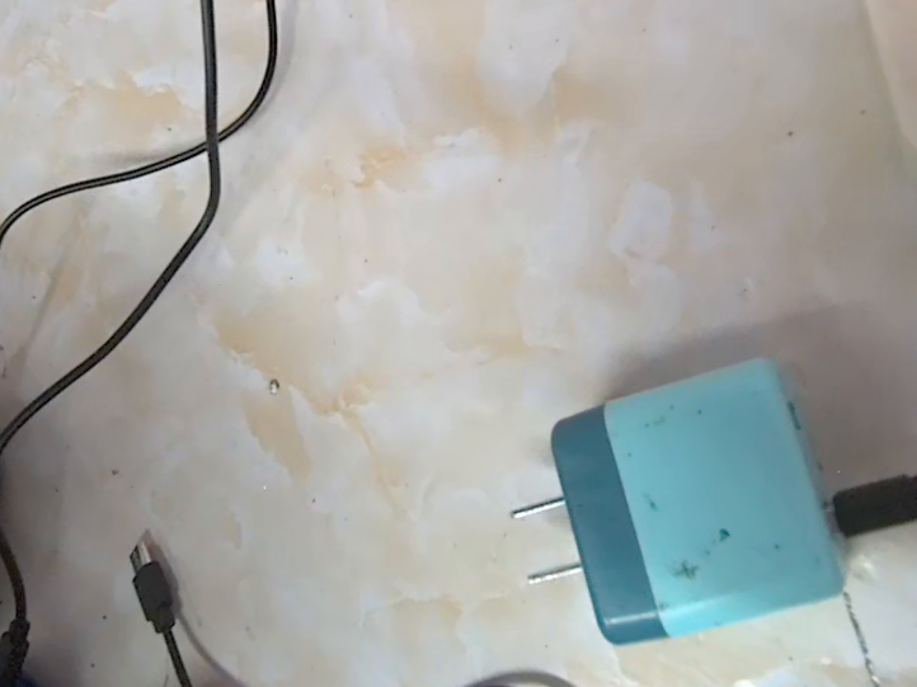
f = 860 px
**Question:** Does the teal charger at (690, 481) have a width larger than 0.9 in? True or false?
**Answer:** true

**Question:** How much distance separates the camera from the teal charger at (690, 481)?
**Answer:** 15.7 cm

